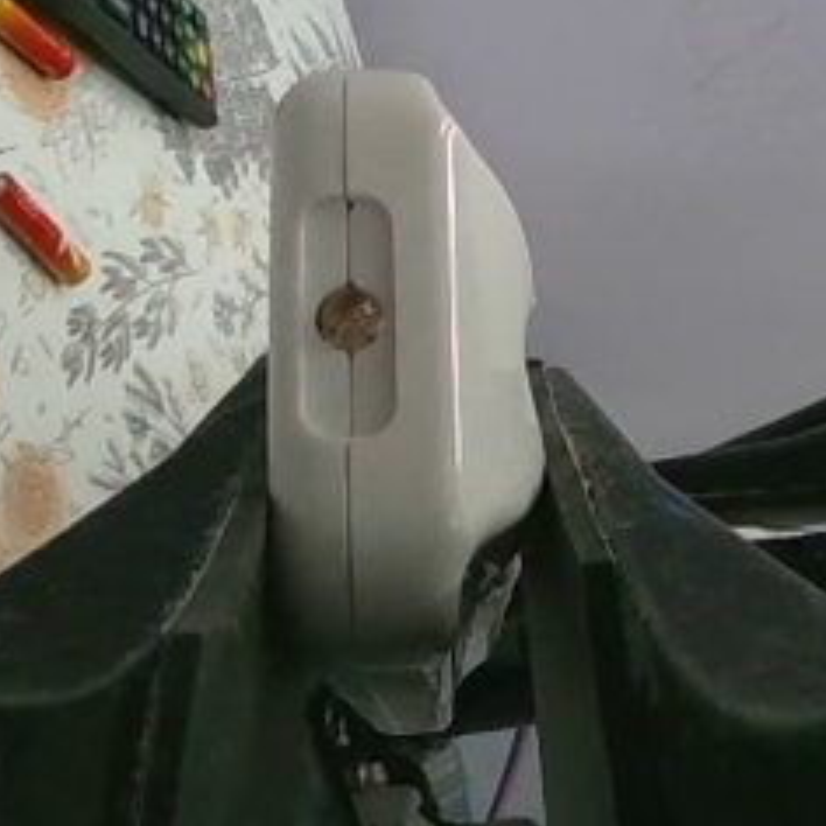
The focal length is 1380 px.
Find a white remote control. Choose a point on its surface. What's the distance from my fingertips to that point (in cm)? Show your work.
Where the fingertips would meet: pixel (422, 392), depth ≈ 14.9 cm
White remote control: pixel (386, 372), depth ≈ 10.3 cm
Ahead = object depth - fingertip depth = 10.3 - 14.9 = -4.6 cm
Right of the fingertips ≈ -0.2 cm
Down from the fingertips ≈ -0.7 cm
Distance = √(ahead² + right² + down²) = √((-4.6)² + (-0.2)² + (-0.7)²) = 4.7 cm
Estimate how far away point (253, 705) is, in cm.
9.8
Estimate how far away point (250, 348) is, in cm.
52.8
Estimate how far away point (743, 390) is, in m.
0.82
